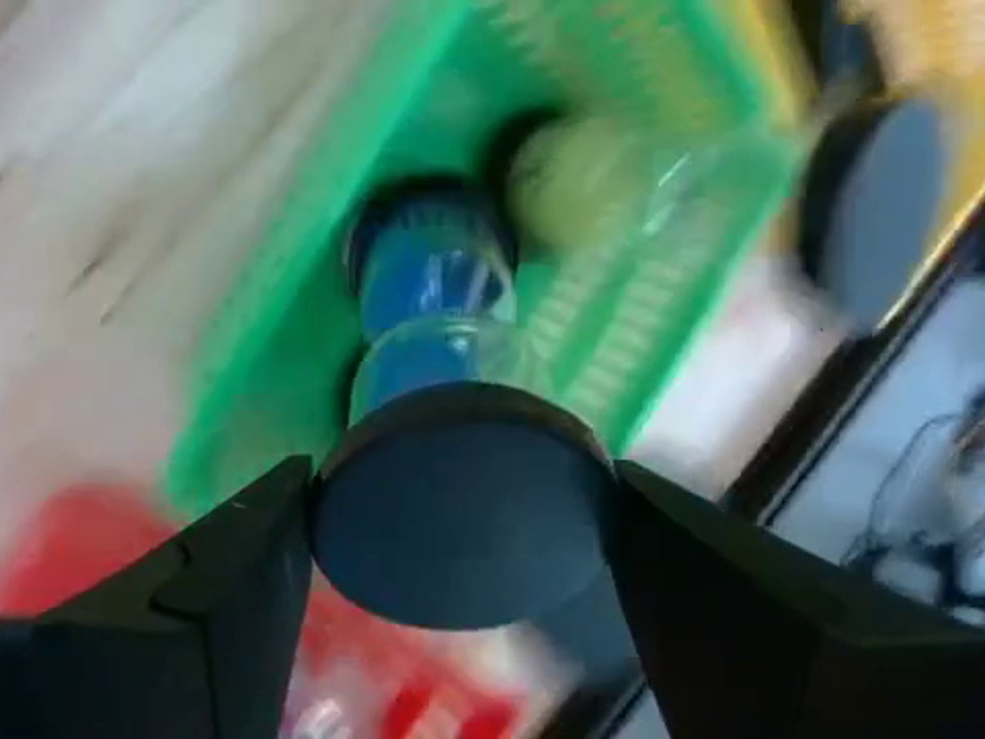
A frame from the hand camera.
Prompt: How far left or right of the fingertips is the green tray located at (639, 60), in meters? Roughly is fine. Format: JSON Positive means right.
Response: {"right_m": 0.05}

Prompt: In the direction the gripper is pointing, how far off is the green tray located at (639, 60), in meters? Roughly is fine. Format: JSON
Response: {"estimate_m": 0.09}

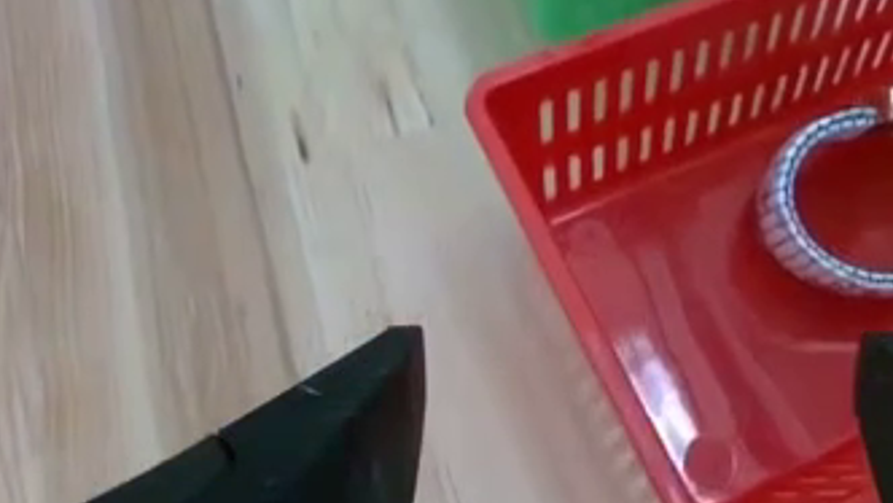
Prompt: In the direction the gripper is pointing, how far off is the red tray located at (633, 122), in meters? Roughly is fine. Format: JSON
Response: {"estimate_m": 0.12}

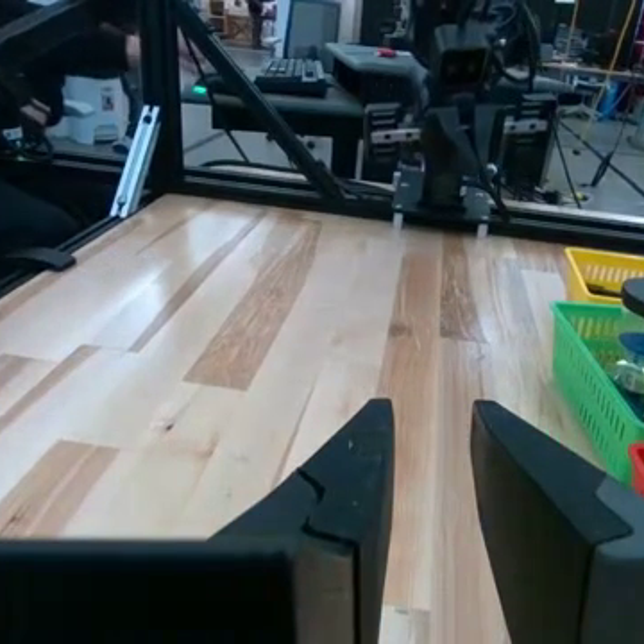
Prompt: In the direction the gripper is pointing, how far off is the brown strip located at (228, 365), in meters? Roughly is fine. Format: JSON
Response: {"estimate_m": 0.29}

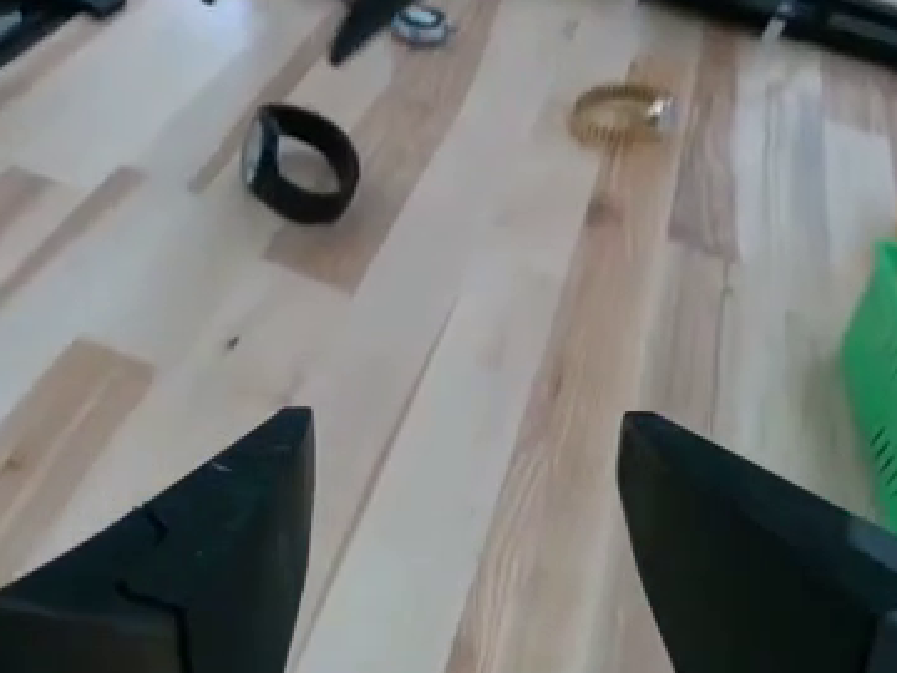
Prompt: In the direction the gripper is pointing, how far off is the black wristwatch located at (305, 205), in meters? Roughly is fine. Format: JSON
Response: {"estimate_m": 0.27}

